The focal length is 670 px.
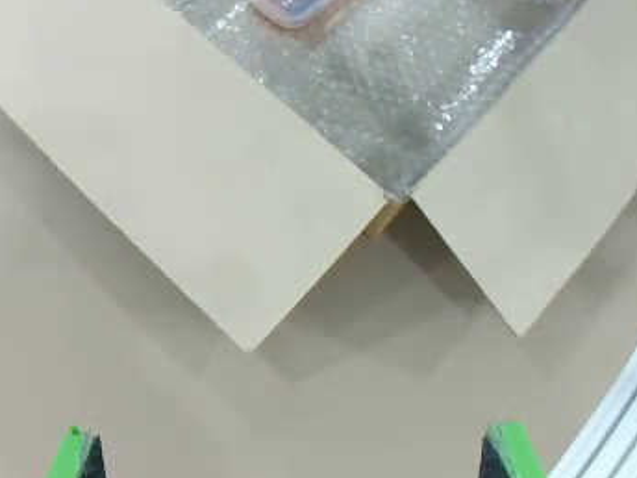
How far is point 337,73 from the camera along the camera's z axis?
19.04 inches

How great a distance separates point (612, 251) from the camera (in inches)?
18.78

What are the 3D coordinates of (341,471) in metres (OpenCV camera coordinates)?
(0.017, 0.157, 0.437)

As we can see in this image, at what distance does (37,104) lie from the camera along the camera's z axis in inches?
16.45

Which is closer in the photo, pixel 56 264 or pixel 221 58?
pixel 221 58

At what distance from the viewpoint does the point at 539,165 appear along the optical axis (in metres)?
0.391

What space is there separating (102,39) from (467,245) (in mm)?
256

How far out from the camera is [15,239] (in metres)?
0.454

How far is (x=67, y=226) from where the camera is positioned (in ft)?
1.505

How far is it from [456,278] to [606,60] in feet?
0.600

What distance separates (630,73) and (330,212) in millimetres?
232

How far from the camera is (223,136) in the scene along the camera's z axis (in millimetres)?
385

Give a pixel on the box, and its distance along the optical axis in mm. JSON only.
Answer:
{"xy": [230, 175], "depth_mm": 387}

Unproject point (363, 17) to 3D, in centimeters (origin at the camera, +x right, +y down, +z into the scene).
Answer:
(3.6, -16.9, 49.5)

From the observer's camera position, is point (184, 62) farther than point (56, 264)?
No

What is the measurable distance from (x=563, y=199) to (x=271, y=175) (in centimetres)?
18.2

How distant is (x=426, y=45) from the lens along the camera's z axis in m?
0.493
